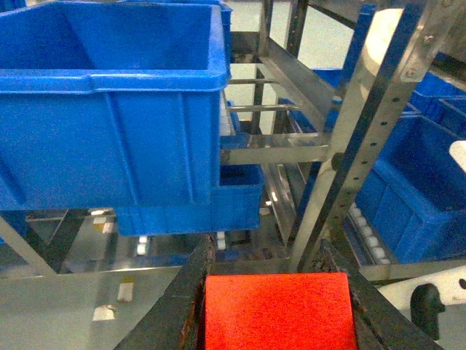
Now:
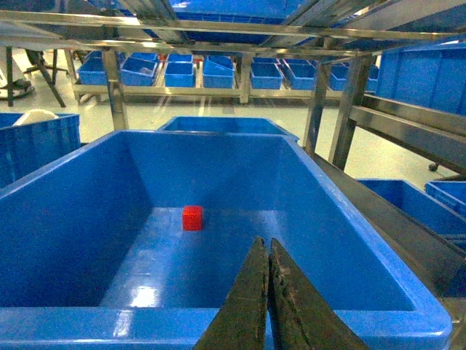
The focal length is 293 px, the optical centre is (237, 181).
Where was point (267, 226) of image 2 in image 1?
hidden
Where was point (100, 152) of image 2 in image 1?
[32, 17]
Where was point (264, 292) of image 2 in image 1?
on the gripper
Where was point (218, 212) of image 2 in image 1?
hidden
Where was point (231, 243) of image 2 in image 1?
hidden
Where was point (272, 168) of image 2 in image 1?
[206, 39]
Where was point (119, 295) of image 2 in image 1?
hidden
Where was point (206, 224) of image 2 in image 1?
hidden
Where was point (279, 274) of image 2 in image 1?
on the gripper
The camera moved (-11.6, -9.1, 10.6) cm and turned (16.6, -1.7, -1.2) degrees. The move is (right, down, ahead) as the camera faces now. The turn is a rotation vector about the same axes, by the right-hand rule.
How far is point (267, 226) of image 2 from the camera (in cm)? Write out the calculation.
Same point in image 1: hidden, so can't triangulate
Depth ≈ 58.1 cm
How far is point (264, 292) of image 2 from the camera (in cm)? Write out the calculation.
Same point in image 1: it moves with the camera, so can't triangulate
Depth ≈ 7.5 cm
